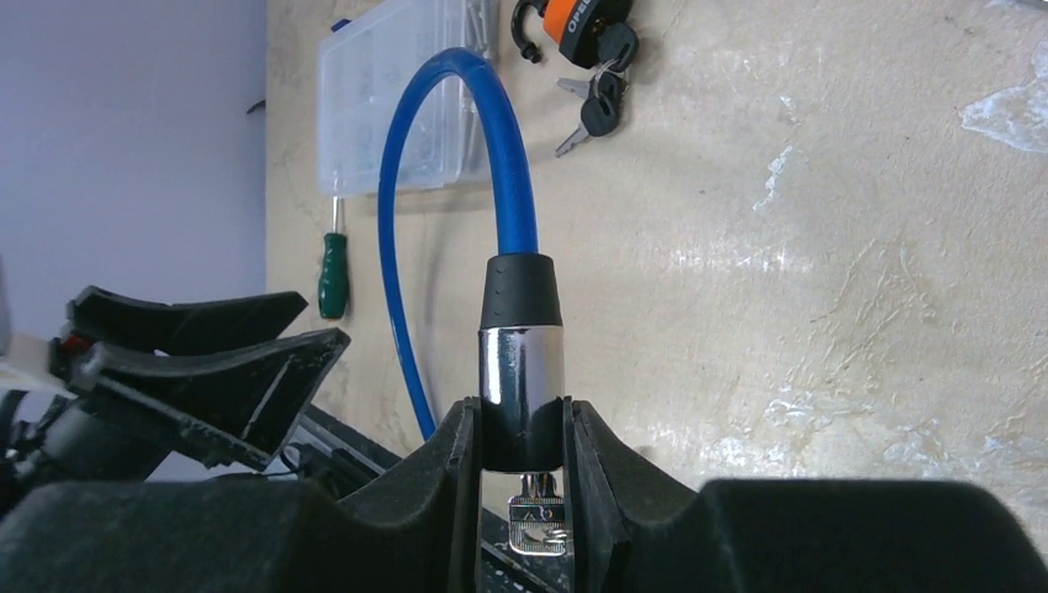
<question>For a time-of-flight sensor at the lens, would the black-headed key at (617,42) or the chrome cylinder at (522,351) return its echo later? Pick the chrome cylinder at (522,351) or the black-headed key at (617,42).
A: the chrome cylinder
B: the black-headed key</question>
<answer>B</answer>
<question>Would the black-headed key at (617,42) take up more of the picture if it were relocated to the chrome cylinder at (522,351)'s position?
A: yes
B: no</question>
<answer>A</answer>
